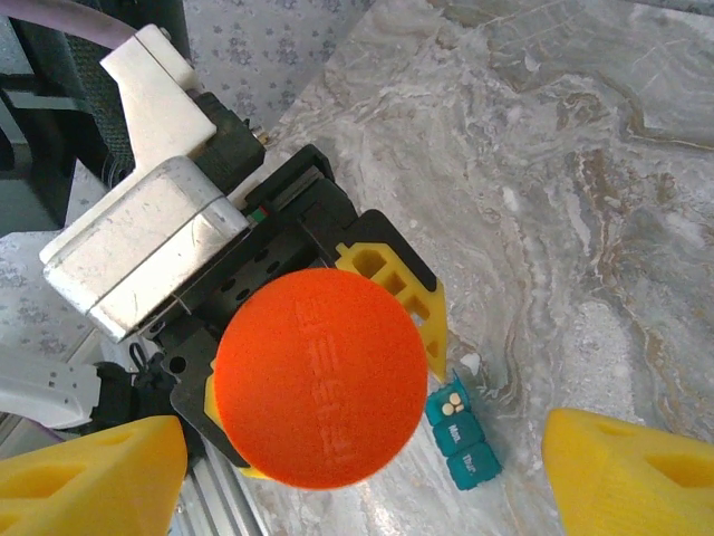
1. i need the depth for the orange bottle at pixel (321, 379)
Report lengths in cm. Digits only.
9.8
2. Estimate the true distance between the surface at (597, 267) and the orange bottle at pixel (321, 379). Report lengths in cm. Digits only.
37.9
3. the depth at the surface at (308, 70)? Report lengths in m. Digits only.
0.796
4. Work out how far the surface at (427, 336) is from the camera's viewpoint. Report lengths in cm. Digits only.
16.2
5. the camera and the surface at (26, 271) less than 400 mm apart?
No.
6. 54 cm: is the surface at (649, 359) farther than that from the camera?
No.
